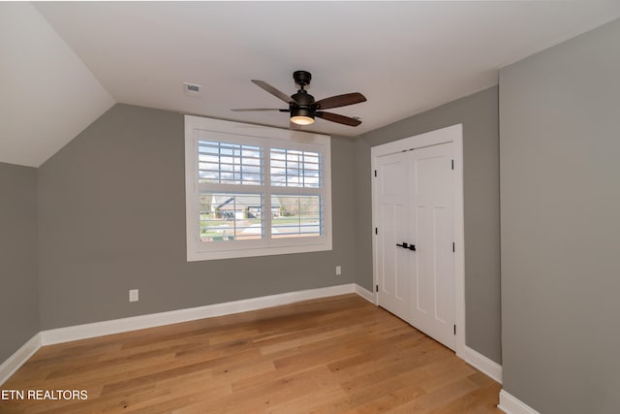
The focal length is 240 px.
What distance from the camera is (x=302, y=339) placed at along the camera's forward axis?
2.58 metres

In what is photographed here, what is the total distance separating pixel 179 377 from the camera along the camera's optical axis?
2016 mm

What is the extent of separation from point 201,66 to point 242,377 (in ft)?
8.36

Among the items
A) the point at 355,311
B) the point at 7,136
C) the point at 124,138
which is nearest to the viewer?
the point at 7,136

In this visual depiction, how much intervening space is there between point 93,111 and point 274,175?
1990 millimetres

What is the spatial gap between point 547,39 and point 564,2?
334 millimetres

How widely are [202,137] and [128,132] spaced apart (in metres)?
0.76

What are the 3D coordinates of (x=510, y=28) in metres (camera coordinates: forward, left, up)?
(1.43, -1.19, 1.06)

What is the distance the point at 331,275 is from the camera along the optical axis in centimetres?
379

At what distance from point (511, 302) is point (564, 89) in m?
1.46

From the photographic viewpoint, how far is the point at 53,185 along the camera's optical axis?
243 cm

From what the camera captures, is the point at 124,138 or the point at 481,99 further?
the point at 124,138

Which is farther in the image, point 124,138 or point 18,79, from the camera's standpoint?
point 124,138

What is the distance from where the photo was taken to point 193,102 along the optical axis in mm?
2561

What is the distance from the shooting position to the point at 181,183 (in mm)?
2900

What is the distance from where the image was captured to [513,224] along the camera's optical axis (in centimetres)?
177

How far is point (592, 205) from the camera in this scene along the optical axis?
1.40 m

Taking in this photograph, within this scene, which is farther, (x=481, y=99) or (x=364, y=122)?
(x=364, y=122)

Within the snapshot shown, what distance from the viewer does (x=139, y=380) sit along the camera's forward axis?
1.97 m

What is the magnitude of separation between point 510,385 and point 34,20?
3.83 m

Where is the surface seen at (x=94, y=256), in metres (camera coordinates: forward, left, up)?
(2.57, 2.30, -0.53)

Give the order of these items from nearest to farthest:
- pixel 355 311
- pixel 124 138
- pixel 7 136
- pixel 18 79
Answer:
1. pixel 18 79
2. pixel 7 136
3. pixel 124 138
4. pixel 355 311

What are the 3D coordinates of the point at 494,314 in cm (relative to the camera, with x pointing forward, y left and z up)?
(207, -159, -93)
